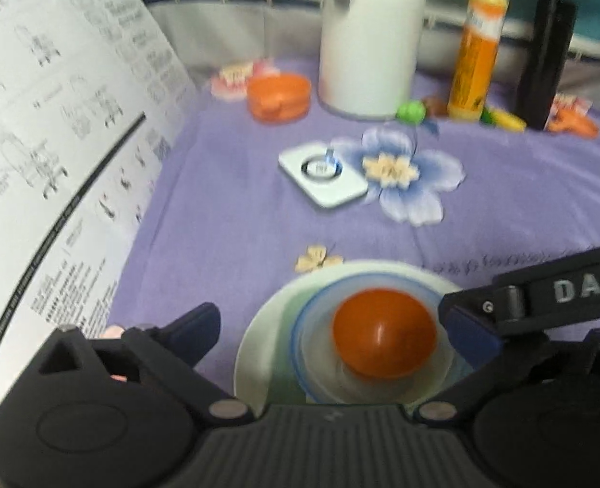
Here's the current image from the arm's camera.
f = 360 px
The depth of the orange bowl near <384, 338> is 203 millimeters.
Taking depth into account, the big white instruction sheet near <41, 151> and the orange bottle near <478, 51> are 531 millimeters apart.
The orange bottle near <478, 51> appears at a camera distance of 377 millimeters.
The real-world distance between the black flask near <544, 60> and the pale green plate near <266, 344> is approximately 531 millimeters.
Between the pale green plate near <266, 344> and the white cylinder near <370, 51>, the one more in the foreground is the pale green plate.
